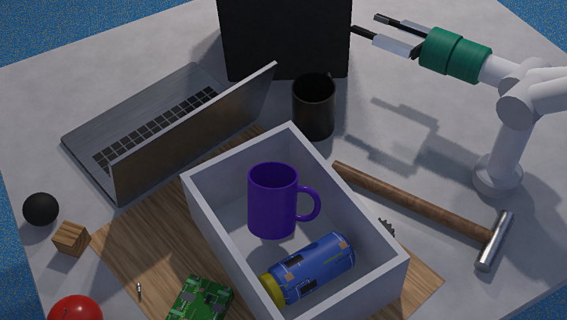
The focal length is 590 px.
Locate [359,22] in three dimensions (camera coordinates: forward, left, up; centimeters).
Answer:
(129.6, -16.6, 30.2)

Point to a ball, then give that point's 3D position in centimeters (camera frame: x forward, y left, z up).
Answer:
[40,209], at (95.5, 39.1, -7.9)

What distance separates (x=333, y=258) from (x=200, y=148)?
0.323 metres

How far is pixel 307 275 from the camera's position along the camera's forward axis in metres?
0.853

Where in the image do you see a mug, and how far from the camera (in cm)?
[314, 113], 102.8 cm

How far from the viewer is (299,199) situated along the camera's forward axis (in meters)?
1.004

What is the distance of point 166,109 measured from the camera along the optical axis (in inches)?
44.77

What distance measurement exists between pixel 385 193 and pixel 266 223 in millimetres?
236

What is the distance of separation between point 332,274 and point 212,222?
0.192 meters

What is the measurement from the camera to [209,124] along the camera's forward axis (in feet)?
3.180

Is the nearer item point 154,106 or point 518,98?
point 518,98

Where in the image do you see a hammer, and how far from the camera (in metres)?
(438, 215), 0.952 metres

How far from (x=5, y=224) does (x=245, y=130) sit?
101.2 centimetres

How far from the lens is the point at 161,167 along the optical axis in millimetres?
983

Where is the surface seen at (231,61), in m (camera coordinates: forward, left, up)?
(1.151, 0.101, 0.192)

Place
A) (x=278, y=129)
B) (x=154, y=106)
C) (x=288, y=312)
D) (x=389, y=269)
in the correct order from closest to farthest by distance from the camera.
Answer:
(x=389, y=269) < (x=288, y=312) < (x=278, y=129) < (x=154, y=106)

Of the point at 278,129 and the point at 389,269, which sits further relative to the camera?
the point at 278,129

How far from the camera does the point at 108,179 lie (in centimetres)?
103.6

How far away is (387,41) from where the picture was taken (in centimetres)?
96.1

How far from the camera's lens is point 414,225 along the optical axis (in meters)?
0.968
